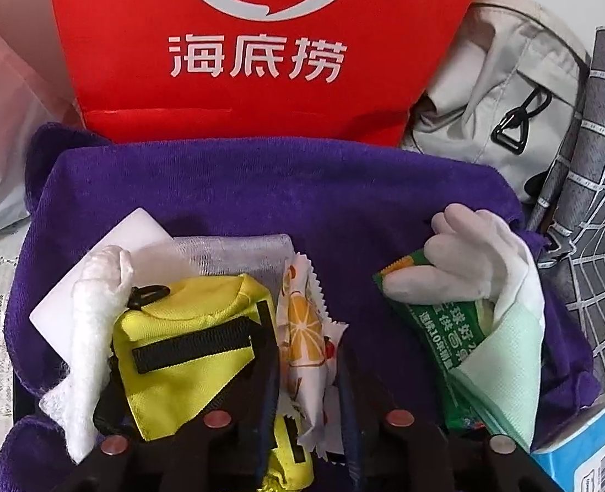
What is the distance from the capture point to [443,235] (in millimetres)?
183

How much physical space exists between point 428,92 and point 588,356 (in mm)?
234

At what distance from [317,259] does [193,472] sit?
159 mm

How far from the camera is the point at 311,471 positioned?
130mm

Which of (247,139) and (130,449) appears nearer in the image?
(130,449)

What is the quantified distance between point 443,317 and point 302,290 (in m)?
0.100

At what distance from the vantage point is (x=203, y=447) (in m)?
0.063

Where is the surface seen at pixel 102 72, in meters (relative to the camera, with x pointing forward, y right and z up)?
(0.150, -0.114, 0.101)

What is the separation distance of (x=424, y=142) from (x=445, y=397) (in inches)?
8.49

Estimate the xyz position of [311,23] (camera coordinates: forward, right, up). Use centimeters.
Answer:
(14.8, 0.4, 11.5)

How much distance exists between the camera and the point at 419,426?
0.069 m

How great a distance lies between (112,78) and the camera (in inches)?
6.12

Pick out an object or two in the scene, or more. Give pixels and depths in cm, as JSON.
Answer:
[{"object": "green packet", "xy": [445, 332], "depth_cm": 17.9}, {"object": "white fuzzy cloth", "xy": [92, 321], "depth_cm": 10.3}, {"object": "red paper bag", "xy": [269, 12], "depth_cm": 13.9}, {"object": "orange-print packet", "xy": [304, 343], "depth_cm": 11.5}, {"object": "yellow pouch", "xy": [186, 343], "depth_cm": 12.7}, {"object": "purple towel", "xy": [291, 194], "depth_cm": 22.2}]

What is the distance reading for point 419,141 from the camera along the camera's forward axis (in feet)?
0.939

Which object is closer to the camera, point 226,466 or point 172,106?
point 226,466

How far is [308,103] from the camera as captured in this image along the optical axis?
195 mm

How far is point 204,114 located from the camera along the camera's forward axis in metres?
0.191
